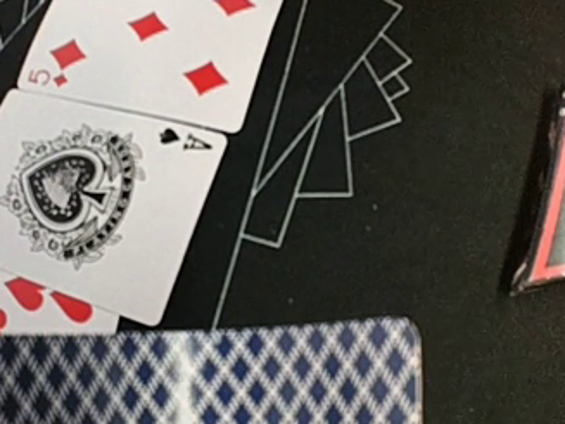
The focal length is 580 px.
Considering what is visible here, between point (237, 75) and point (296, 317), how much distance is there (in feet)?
0.26

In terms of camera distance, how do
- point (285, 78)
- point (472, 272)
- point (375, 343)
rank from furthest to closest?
1. point (285, 78)
2. point (472, 272)
3. point (375, 343)

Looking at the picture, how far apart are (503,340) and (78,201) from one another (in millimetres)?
133

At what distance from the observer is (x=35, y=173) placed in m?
0.18

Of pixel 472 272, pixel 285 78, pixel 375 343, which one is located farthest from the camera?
pixel 285 78

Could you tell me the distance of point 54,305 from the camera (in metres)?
0.17

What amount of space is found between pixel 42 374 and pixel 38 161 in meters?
0.14

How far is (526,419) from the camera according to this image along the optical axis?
14.7 centimetres

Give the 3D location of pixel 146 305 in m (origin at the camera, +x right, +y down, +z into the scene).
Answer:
(-0.039, 0.027, 0.163)

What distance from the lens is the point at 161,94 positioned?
182 millimetres

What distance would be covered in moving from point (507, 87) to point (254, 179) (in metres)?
0.09

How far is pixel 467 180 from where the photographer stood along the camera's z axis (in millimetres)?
167

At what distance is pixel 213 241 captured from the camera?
16.9cm

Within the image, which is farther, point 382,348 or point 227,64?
point 227,64

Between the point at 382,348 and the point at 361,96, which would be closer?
the point at 382,348

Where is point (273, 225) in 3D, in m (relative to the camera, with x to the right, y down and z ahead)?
(-0.003, 0.004, 0.168)

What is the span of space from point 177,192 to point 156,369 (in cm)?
11.7

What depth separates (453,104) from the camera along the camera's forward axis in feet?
0.57

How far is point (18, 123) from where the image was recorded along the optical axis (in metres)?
0.18

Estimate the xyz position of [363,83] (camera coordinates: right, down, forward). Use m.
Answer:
(0.026, -0.040, 0.179)

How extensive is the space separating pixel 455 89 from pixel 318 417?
0.458 feet

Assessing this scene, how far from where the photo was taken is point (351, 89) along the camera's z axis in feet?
0.59
